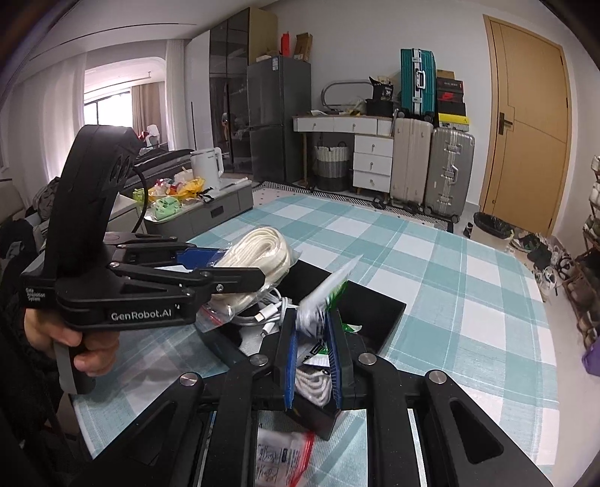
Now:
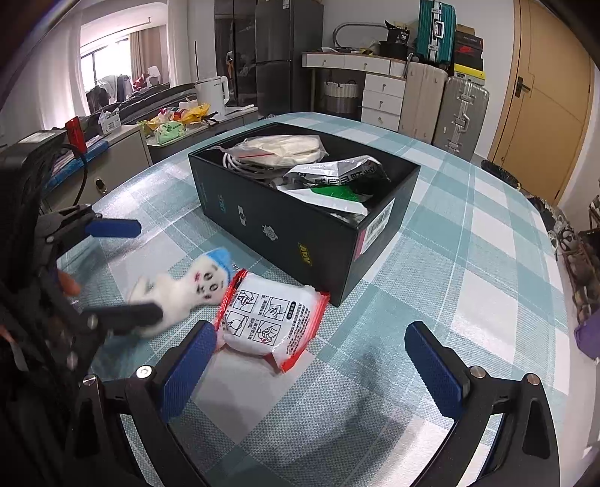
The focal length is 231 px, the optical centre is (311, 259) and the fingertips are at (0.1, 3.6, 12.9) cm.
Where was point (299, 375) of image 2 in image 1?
out of view
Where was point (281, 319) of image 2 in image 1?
[277, 463]
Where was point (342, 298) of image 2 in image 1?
[331, 433]
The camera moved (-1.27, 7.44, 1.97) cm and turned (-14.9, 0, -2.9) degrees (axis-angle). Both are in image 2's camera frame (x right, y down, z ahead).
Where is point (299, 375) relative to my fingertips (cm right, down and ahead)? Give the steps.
Same point in image 1: out of view, so can't triangulate
Depth by eye ≈ 12.9 cm
Right of the camera ≈ -0.7 cm
Down from the camera ≈ 7.1 cm
From the fingertips = (right, down, depth) - fingertips = (-0.7, 7.1, 12.9) - (0.1, 3.6, 12.9) = (-0.8, 3.5, 0.0) cm
Between the fingers? no
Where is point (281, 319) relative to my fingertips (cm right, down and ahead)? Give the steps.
Same point in image 1: (277, 463)
Lens distortion: too large to triangulate
Depth by eye ≈ 12.8 cm
Right of the camera = (x - centre x) × depth / focal length = (281 - 311) × 12.8 / 231 = -1.7 cm
Down from the camera = (y - centre y) × depth / focal length = (319 - 259) × 12.8 / 231 = 3.3 cm
From the fingertips = (right, down, depth) - fingertips = (-1.7, 3.3, 12.8) - (0.1, 3.6, 12.9) = (-1.8, -0.3, -0.1) cm
Between the fingers? yes
